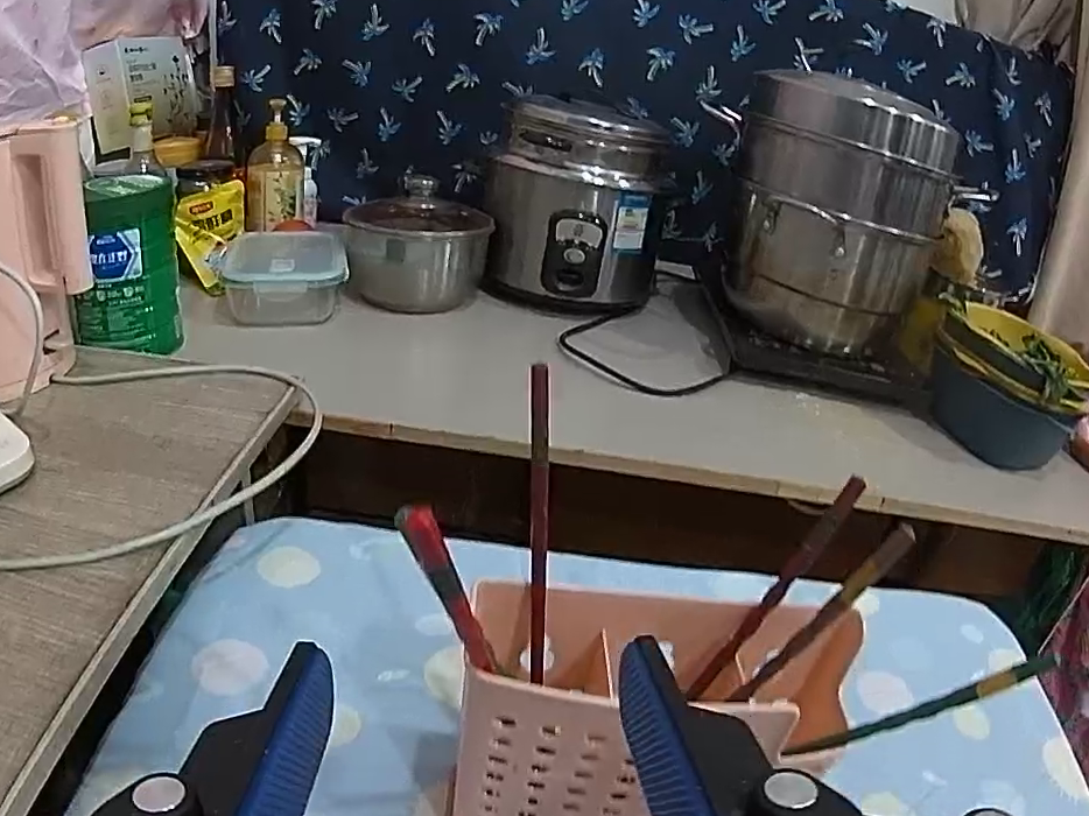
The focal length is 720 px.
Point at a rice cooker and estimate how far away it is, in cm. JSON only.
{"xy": [576, 175], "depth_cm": 79.4}
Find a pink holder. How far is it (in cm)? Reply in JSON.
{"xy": [543, 786], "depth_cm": 29.5}
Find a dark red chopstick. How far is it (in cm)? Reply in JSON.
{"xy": [842, 506], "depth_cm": 28.5}
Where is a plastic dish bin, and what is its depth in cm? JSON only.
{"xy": [279, 275], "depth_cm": 75.4}
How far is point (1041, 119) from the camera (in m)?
0.801
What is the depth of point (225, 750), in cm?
8.6
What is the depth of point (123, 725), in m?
0.376
